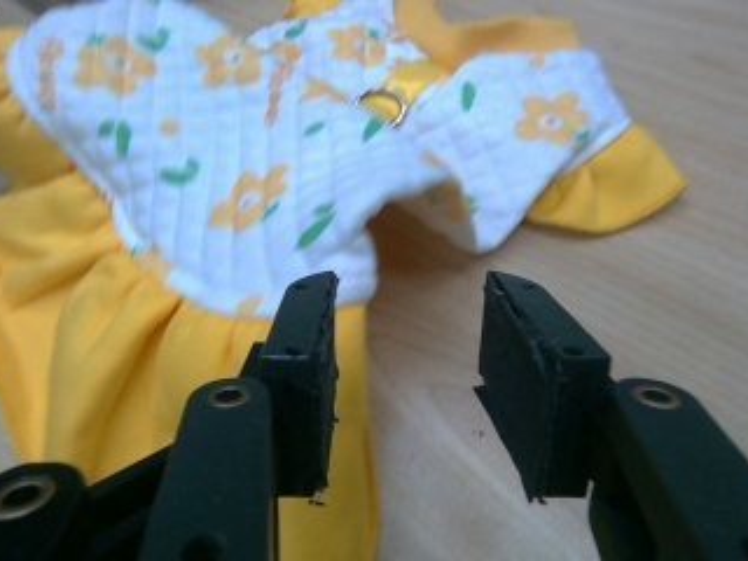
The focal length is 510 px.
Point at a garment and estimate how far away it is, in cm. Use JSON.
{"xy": [199, 162], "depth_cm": 18.7}
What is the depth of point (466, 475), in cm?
14.5
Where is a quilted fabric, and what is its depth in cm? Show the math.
Position in the image: (206, 120)
Edges: (73, 157), (587, 157)
Span in the image = 587 - 73 = 514 px
True span ~ 20.3 cm
Depth = focal length * true span / span in the image = 510 * 20.3 / 514 = 20.1 cm
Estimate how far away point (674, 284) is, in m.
0.175
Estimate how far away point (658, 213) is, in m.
0.195
